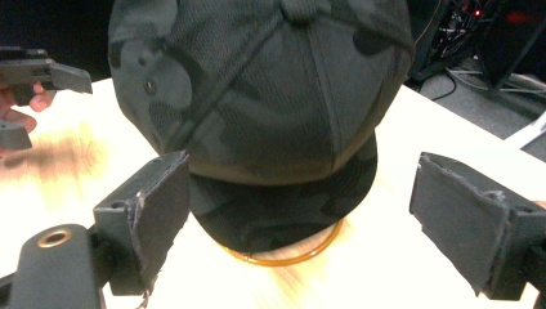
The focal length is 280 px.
(1) Distance from camera: which is greater, the spot at (478, 89) or the spot at (65, 175)?
Solution: the spot at (478, 89)
(2) Quick one: depth of the spot at (186, 237), in centimeters?
Solution: 27.9 cm
(3) How much distance separates the camera from the spot at (465, 143), in centimeters?
Solution: 38.9 cm
(4) does the spot at (441, 161) sit closer to the lens than the spot at (524, 88) does
Write 1 for yes and 0 for no.
Solution: 1
(5) Depth of the spot at (399, 269) from the viewer, in centimeters?
Solution: 26.2 cm
(6) The spot at (478, 89) and the spot at (186, 237): distance, in centimeters?
Solution: 191.8 cm
(7) How much distance lies between the spot at (524, 88) and the spot at (465, 143), point to point, in centimeters?
Solution: 174.3 cm
